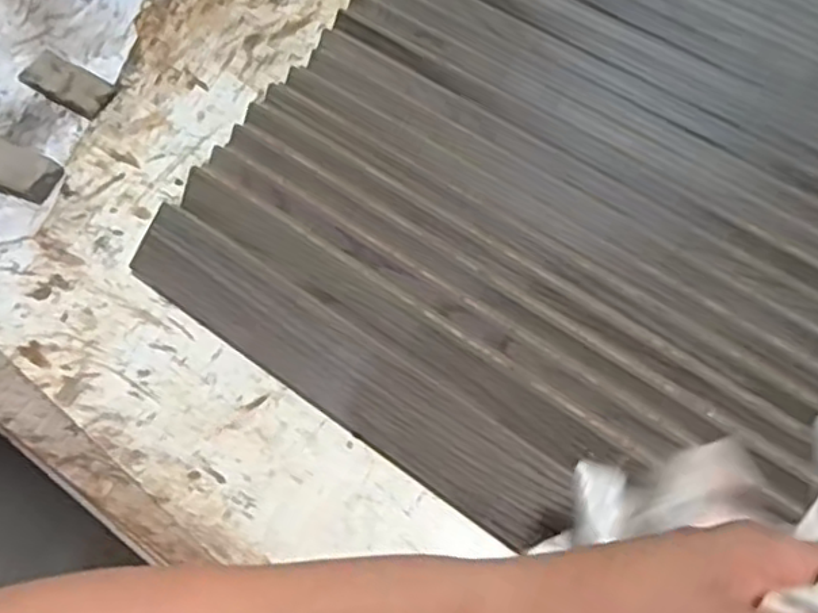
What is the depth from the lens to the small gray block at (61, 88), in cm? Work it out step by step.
Opposite edges: (28, 65), (107, 105)
Physical span across the view: about 6.8 cm
Span in pixels = sqrt((107 - 28)^2 + (105 - 65)^2) = 89 px
Focal length: about 780 px
Depth = focal length * physical span / span in pixels = 780 * 6.8 / 89 = 59.6 cm
